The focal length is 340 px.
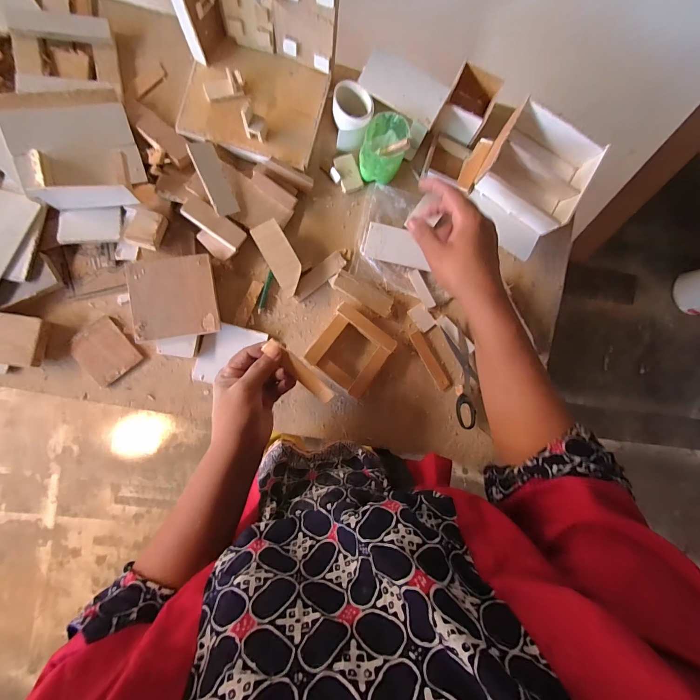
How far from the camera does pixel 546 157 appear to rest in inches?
19.07

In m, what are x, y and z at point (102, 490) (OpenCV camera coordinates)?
(-0.907, 0.513, 1.229)

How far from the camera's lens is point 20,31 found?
1.341 ft

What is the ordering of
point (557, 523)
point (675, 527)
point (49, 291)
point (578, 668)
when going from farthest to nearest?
1. point (675, 527)
2. point (49, 291)
3. point (557, 523)
4. point (578, 668)

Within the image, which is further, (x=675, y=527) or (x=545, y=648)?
(x=675, y=527)

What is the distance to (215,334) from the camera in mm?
451

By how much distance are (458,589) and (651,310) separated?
7.119 feet

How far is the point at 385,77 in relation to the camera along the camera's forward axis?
436 mm

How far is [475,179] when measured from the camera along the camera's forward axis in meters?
0.461

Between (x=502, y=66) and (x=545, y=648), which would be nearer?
(x=545, y=648)

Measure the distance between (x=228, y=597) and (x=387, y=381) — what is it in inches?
12.26

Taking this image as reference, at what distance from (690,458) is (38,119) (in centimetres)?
247.3

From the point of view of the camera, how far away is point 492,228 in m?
0.341

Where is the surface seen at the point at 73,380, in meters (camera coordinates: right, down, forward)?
(-0.360, 0.040, 0.436)

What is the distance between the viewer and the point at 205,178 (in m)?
0.431

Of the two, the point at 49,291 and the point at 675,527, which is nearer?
the point at 49,291

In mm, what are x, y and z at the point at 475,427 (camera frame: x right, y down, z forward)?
(189, 117, 503)

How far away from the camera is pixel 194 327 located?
43.2 centimetres

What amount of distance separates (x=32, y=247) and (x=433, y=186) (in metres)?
0.489

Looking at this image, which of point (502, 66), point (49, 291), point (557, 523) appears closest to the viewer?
point (557, 523)

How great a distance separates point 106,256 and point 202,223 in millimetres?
134

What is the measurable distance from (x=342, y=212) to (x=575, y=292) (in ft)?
5.112

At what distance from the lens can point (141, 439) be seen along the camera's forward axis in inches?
49.23
